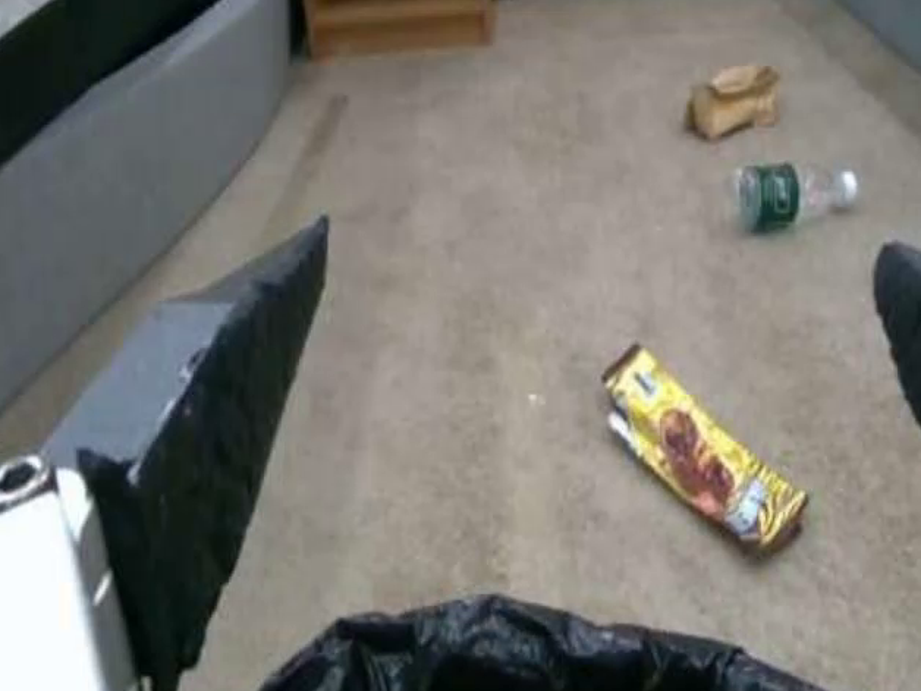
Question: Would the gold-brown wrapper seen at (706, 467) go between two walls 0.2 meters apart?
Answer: yes

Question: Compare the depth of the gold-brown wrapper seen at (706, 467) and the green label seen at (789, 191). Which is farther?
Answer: the green label

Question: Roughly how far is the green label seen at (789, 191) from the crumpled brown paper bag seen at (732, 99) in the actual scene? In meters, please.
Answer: approximately 0.291 meters

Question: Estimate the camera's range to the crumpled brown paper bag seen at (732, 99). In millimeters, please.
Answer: approximately 1156 millimeters

